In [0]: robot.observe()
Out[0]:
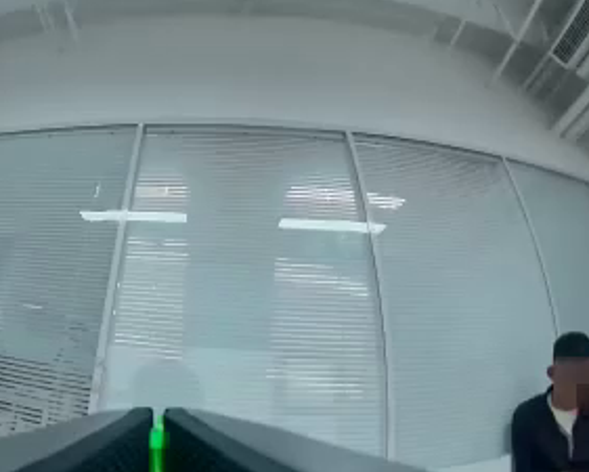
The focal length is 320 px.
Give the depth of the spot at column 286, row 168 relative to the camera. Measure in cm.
154 centimetres
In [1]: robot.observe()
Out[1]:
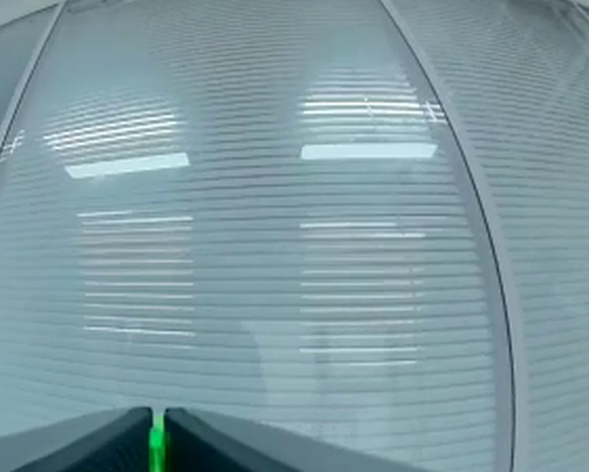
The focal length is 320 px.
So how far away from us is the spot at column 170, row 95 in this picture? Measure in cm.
68 centimetres
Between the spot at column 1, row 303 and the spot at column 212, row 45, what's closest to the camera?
The spot at column 1, row 303
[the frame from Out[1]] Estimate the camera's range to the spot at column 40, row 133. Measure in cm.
60 centimetres
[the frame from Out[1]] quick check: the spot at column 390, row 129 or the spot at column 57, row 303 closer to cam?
The spot at column 57, row 303
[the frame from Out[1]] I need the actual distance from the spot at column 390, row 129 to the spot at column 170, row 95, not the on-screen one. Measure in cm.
49 centimetres
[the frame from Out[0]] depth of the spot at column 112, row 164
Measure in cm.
131 centimetres
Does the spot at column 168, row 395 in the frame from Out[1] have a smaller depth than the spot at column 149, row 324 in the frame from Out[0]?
Yes
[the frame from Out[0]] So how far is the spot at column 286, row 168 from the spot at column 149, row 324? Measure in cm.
94 centimetres
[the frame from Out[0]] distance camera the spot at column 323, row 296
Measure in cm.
130 centimetres
